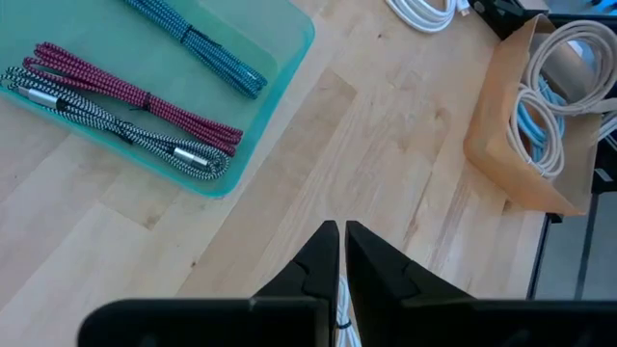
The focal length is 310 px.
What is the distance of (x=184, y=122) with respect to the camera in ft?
0.88

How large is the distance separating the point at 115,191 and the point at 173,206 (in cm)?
4.6

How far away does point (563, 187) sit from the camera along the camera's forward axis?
1.550 ft

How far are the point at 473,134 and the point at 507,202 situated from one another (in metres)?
0.12

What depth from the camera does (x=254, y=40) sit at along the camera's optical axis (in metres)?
0.33

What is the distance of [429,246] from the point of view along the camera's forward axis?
0.39 m

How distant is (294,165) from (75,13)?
23.1 cm

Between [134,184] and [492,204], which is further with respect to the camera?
[492,204]

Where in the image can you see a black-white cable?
(107,126)

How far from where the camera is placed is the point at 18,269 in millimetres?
220

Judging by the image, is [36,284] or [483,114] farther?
[483,114]

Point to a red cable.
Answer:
(136,96)

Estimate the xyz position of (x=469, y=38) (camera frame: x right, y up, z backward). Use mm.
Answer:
(252, 221, -493)

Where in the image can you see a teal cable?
(198,43)

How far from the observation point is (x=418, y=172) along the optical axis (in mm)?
400

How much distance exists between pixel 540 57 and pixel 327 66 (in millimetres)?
351

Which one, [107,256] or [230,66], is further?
[230,66]

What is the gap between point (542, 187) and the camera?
404 mm

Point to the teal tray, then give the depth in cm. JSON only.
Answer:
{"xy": [281, 88], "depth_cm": 33.2}

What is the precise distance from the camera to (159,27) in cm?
28.8

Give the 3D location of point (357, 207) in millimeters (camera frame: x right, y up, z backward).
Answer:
(52, -35, -351)
